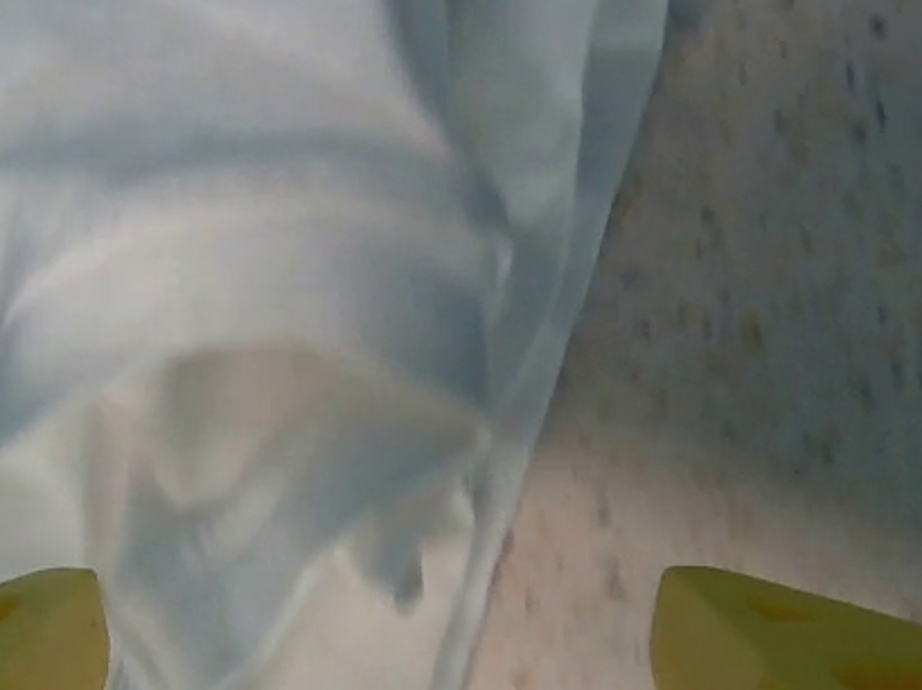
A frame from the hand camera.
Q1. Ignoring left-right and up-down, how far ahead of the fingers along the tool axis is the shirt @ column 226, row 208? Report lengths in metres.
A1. Close to 0.055 metres.

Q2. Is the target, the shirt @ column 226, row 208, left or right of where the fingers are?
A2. The answer is left.

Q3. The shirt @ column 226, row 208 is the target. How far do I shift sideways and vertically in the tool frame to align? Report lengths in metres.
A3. It's 0.022 metres left and 0.024 metres up.

